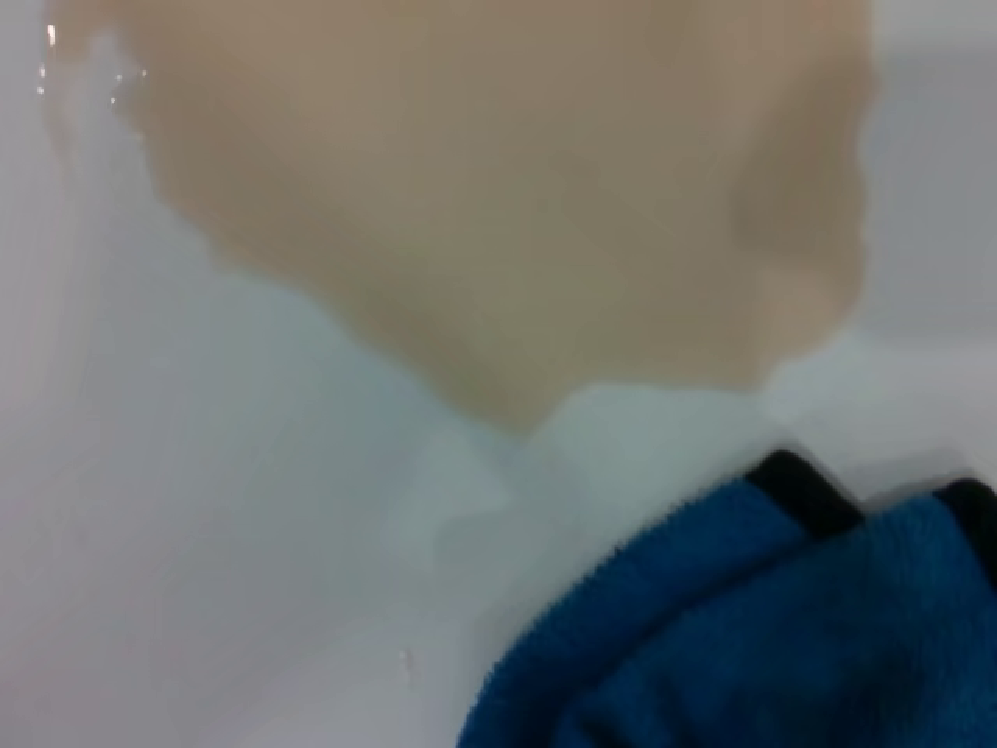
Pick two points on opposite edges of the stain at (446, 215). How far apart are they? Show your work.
Real size ~ 11.8 cm
Opposite edges: (183, 215), (862, 215)
Apparent size = 862 - 183 = 679 px
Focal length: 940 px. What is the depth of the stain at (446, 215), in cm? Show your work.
Distance = focal length * real size / apparent size = 940 * 11.8 / 679 = 16.3 cm
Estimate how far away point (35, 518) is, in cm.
16.6
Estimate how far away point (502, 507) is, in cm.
17.0
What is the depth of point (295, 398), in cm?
16.6
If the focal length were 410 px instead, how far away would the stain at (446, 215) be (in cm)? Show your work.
Distance = focal length * real size / apparent size = 410 * 11.8 / 679 = 7.1 cm
